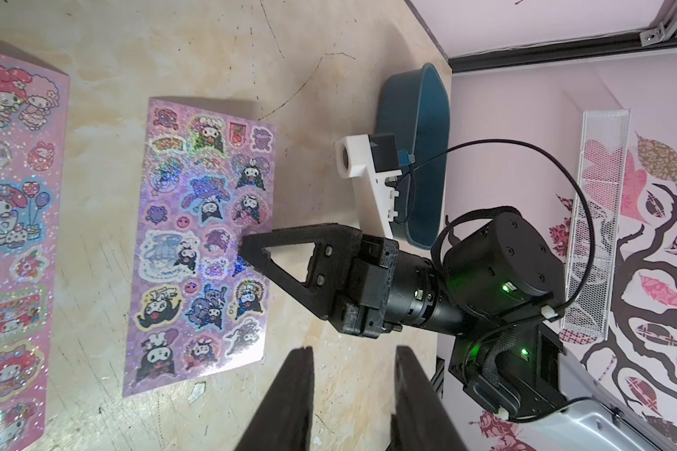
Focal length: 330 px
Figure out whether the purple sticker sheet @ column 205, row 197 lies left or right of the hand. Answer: Left
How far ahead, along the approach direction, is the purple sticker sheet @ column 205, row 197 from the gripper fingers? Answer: Approximately 14.1 cm
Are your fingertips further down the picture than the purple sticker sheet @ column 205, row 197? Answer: Yes
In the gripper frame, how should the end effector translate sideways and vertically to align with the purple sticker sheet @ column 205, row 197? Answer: 10.1 cm left; 2.6 cm down
